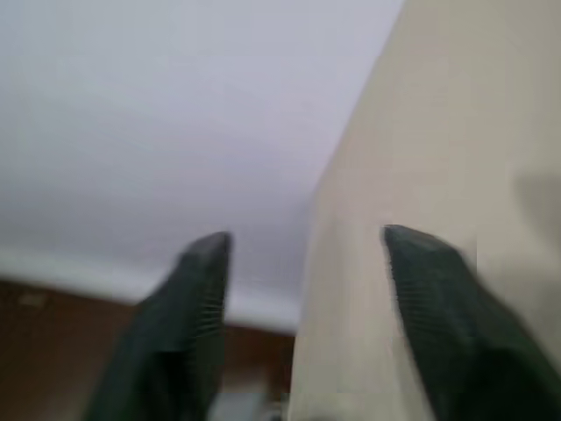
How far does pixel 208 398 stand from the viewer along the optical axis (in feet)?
0.231

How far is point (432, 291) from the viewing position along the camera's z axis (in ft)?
0.232

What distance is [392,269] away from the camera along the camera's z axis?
96 mm

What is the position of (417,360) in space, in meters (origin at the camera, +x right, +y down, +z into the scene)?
(0.033, 0.036, 0.080)

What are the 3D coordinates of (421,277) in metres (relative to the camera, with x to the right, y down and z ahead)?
(0.032, 0.015, 0.077)

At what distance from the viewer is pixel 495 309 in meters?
0.064

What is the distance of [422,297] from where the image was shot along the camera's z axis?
2.97 inches

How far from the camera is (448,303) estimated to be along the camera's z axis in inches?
2.61

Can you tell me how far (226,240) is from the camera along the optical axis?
0.099 meters

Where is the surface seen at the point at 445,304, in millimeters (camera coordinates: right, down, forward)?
(33, 18, 67)

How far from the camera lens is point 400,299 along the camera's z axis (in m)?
0.091

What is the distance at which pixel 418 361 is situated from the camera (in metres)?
0.080
